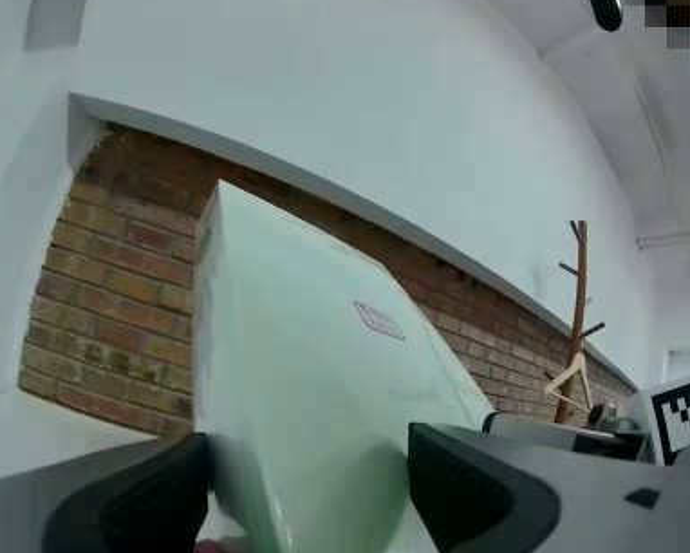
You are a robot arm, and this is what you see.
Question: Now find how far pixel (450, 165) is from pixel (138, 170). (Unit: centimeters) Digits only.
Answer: 80.6

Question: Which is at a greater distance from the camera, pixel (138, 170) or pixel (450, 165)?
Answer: pixel (450, 165)

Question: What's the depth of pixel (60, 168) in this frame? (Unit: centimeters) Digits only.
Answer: 38.8

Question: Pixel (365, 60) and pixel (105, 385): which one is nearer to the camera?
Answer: pixel (105, 385)

